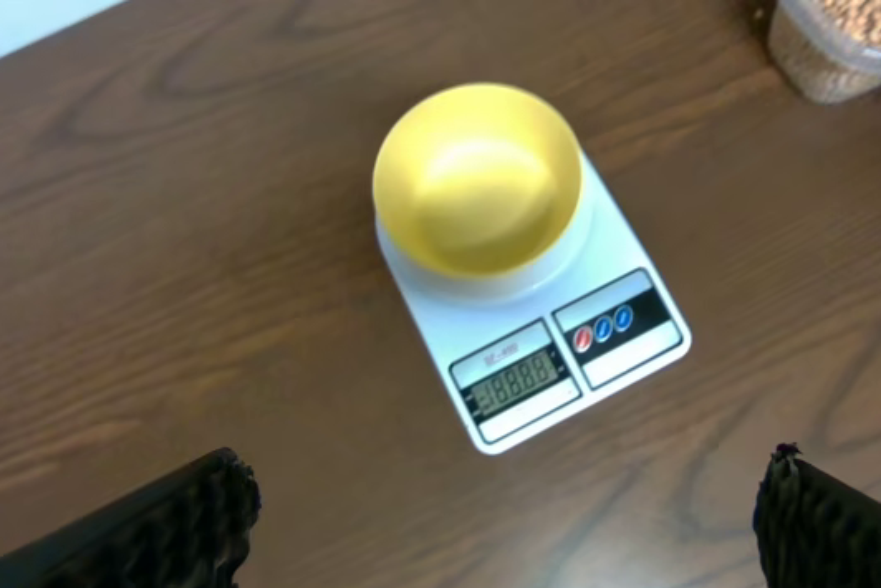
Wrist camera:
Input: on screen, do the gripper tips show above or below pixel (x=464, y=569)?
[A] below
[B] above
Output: [B]
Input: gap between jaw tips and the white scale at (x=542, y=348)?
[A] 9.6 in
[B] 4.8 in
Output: [A]
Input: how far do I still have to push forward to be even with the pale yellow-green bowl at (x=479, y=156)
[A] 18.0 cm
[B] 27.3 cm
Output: [B]
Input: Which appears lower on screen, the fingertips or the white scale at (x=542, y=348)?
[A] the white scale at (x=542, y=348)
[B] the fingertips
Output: [B]
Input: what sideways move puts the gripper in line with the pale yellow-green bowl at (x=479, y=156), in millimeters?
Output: 20 mm left
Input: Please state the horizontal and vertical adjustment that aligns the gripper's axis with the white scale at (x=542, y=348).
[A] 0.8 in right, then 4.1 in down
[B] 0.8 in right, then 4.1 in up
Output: [A]
